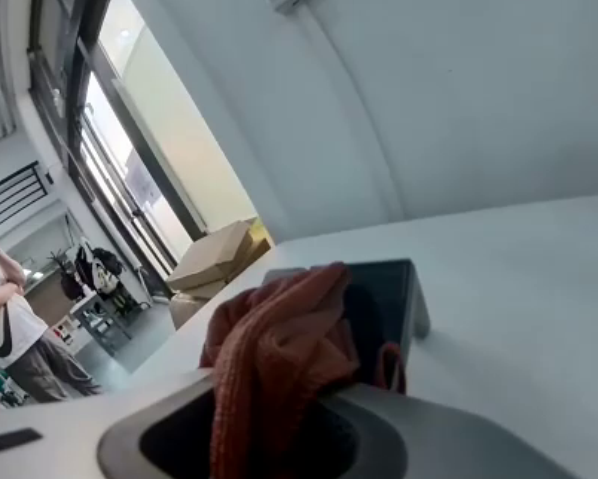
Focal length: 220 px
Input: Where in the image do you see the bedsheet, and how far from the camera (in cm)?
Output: No bedsheet in this image
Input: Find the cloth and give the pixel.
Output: x=269, y=372
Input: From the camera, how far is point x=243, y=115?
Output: 50.9 centimetres
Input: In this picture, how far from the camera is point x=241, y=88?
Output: 47.2 centimetres
